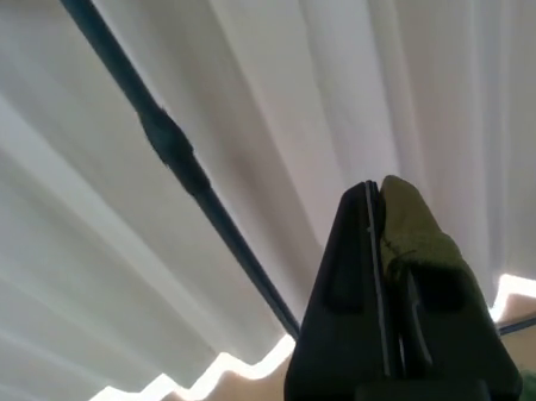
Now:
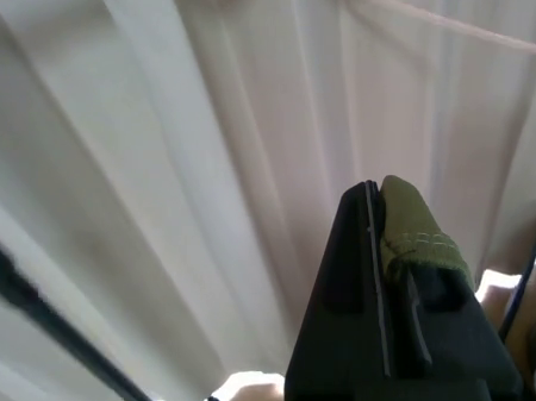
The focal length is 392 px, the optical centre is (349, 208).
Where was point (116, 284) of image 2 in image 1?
[260, 209]
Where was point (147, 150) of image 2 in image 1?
[295, 68]
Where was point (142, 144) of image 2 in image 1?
[291, 61]
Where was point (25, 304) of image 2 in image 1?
[197, 193]
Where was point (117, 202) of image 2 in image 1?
[264, 126]
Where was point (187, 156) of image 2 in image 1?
[338, 62]
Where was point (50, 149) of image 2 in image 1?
[214, 64]
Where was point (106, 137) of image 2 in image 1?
[260, 54]
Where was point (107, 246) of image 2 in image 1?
[255, 169]
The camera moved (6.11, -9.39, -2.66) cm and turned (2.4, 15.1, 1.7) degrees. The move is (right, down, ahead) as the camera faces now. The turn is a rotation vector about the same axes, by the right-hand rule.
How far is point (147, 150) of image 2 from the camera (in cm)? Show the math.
Same point in image 1: (295, 68)
Lens distortion: small
Without the rotation = (295, 68) rotated by (-2.4, -15.1, -1.7) degrees = (180, 80)
Parallax in y = 80 - 150 = -70 px
Pixels from centre = 80 - 208 = -128 px
Depth = (focal length * move down - pixels from centre * move ahead) / parallax = (392 * (-9.39) - (-128) * (-2.66)) / (-70) = (-3680.88 - 340.48) / (-70) = -4021.36 / (-70) = 57.4 cm
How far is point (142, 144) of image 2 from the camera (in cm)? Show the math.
Same point in image 1: (291, 61)
Lens distortion: small
Without the rotation = (291, 61) rotated by (-2.4, -15.1, -1.7) degrees = (176, 72)
Parallax in y = 72 - 144 = -72 px
Pixels from centre = 72 - 208 = -136 px
Depth = (focal length * move down - pixels from centre * move ahead) / parallax = (392 * (-9.39) - (-136) * (-2.66)) / (-72) = (-3680.88 - 361.76) / (-72) = -4042.64 / (-72) = 56.1 cm
